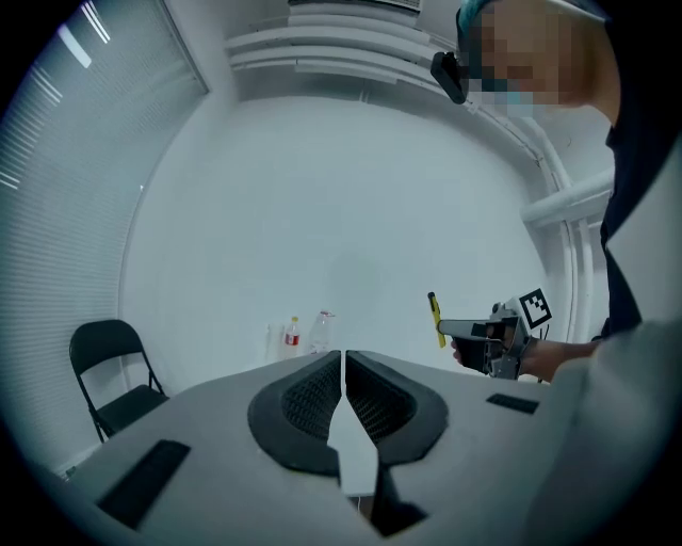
Question: Tell me the distance from the viewpoint to the spot at pixel column 468, row 258.
1: 0.862 meters
2: 1.851 meters
Answer: 1: 0.862 meters

Question: The spot at pixel column 294, row 137 or the spot at pixel column 254, row 262: which one is nearer the camera?
1: the spot at pixel column 254, row 262
2: the spot at pixel column 294, row 137
Answer: 1: the spot at pixel column 254, row 262

Question: Let me check the distance from the spot at pixel column 254, row 262 to the spot at pixel column 468, row 258.
1: 1.985 meters
2: 1.248 meters
Answer: 2: 1.248 meters

Question: I want to know how far the spot at pixel column 335, row 213 is from the camera.
1: 1.693 meters
2: 0.819 meters
Answer: 2: 0.819 meters

Question: Estimate the distance from the camera to the spot at pixel column 386, row 346.
1: 1.330 meters
2: 0.432 meters
3: 0.758 meters
Answer: 3: 0.758 meters

Question: What distance separates the spot at pixel column 288, row 131 from the camera?
1: 1.631 meters
2: 0.469 meters
3: 0.875 meters
4: 0.251 meters
Answer: 3: 0.875 meters

